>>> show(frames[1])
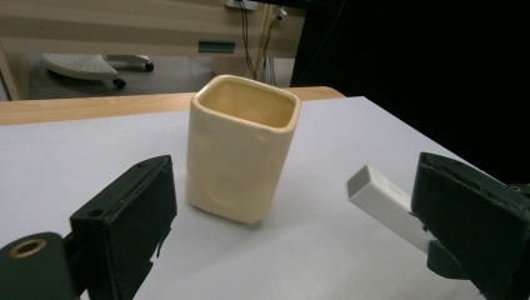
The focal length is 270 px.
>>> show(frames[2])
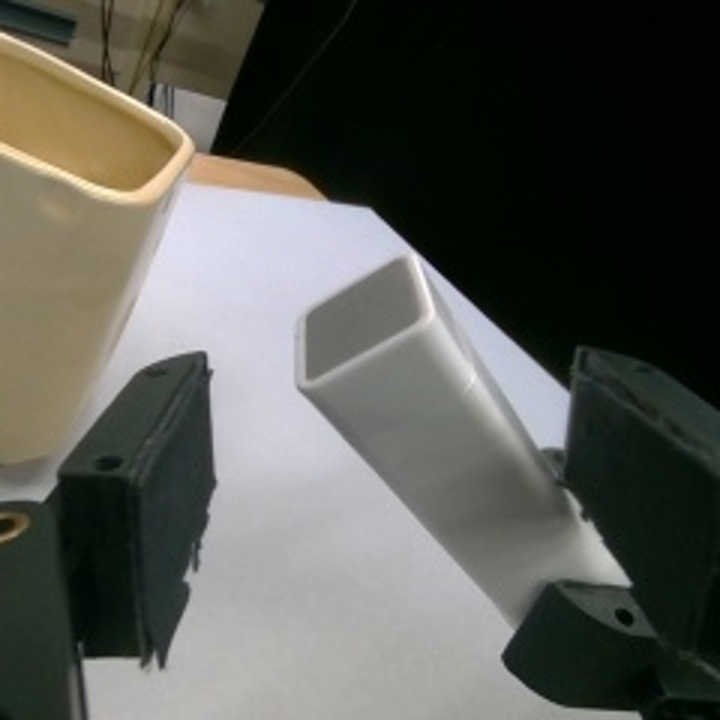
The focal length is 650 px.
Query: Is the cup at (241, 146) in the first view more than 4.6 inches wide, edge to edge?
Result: No.
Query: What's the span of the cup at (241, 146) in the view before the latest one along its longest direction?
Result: 5.1 inches.
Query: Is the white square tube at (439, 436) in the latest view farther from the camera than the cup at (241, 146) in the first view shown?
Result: No.
